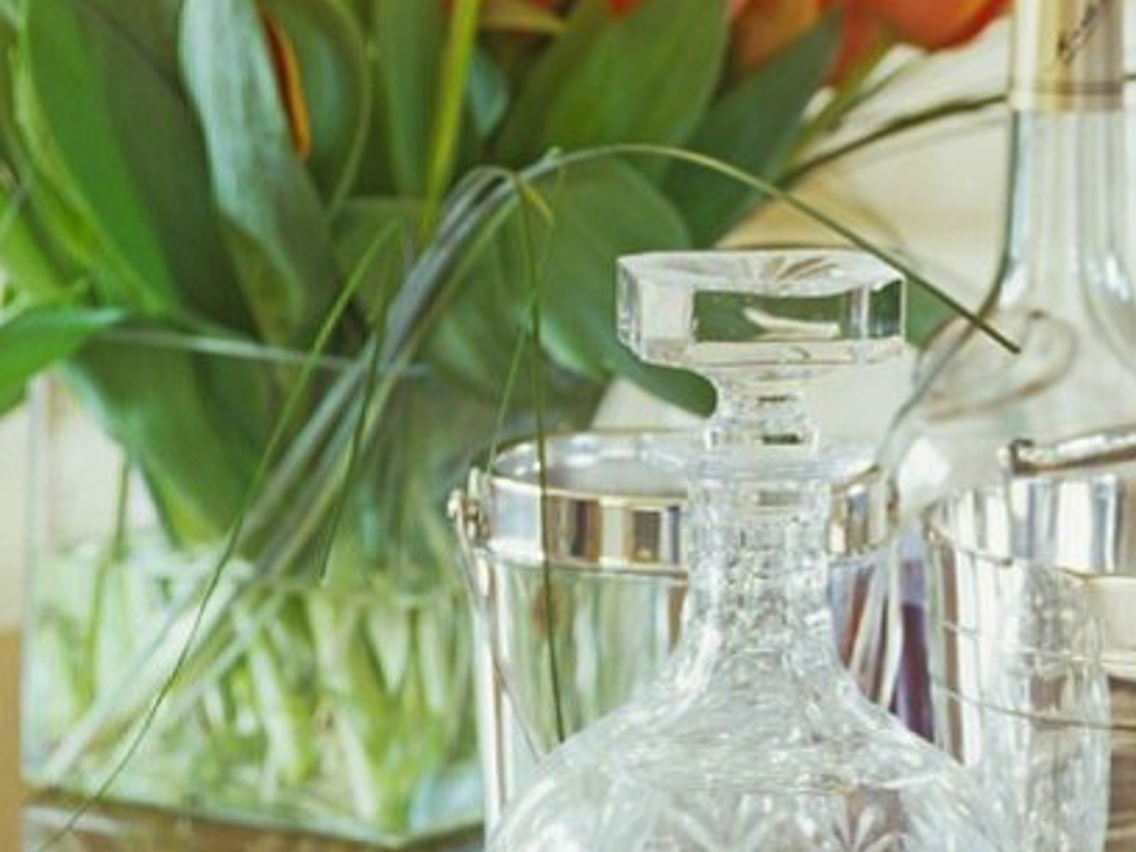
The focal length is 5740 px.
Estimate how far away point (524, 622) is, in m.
1.70
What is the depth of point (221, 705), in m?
1.92
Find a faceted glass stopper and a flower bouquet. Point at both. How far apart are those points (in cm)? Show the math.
Faceted glass stopper: at (755, 313), depth ≈ 154.1 cm
Flower bouquet: at (313, 160), depth ≈ 186.1 cm
Difference across the image ≈ 15.4 cm
Depth difference = 186.1 - 154.1 = 32.0 cm
Total distance = sqrt(difference across the image^2 + depth difference^2) = sqrt(15.4^2 + 32.0^2) = 35.5 cm
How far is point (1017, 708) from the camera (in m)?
1.61
